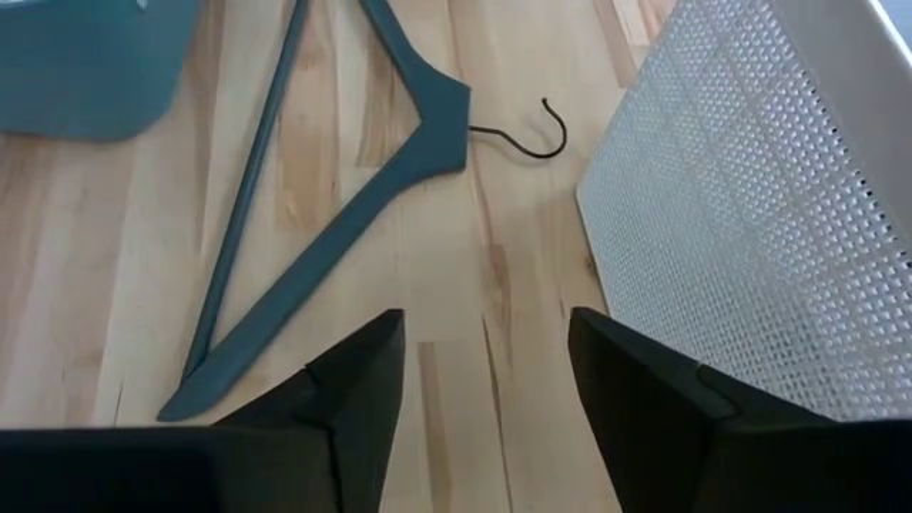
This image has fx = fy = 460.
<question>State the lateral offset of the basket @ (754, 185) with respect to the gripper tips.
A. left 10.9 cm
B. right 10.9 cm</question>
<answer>B</answer>
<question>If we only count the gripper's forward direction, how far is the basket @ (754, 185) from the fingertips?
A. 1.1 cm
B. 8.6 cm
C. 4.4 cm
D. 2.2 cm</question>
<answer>B</answer>
